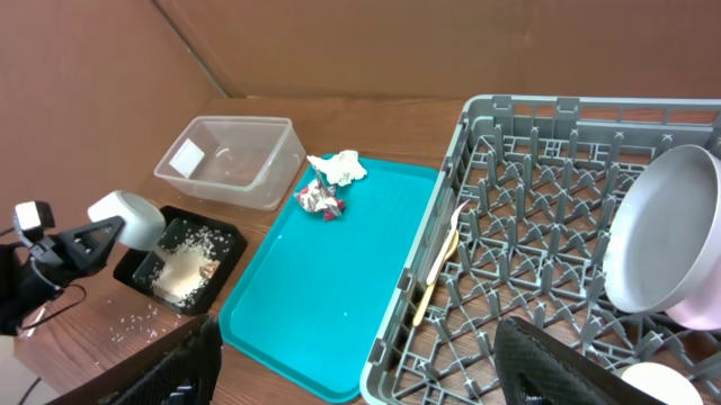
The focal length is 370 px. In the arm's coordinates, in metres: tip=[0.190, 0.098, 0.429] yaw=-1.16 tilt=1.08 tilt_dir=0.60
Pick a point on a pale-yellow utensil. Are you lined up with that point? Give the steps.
Pale-yellow utensil: at (419, 313)
Going straight down, the gripper lands: below the image
Error right in the image ≈ -0.050 m
Error up in the image ≈ 0.138 m
Image right, in the arm's axes = (cos(yaw), sin(yaw)) = (cos(-1.16), sin(-1.16)) = (0.399, -0.917)
Image up, in the arm's axes = (-sin(yaw), cos(yaw)) = (0.917, 0.399)
Move = error right × image right + error up × image up = -0.050 × (0.399, -0.917) + 0.138 × (0.917, 0.399) = (0.107, 0.101) m
Goal = tip + move = (0.190, 0.098) + (0.107, 0.101) = (0.297, 0.199) m
Distance to move = √(0.107² + 0.101²) = 0.147 m
Lined up (within 0.02 m)? 0.147 ≥ 0.02, so no
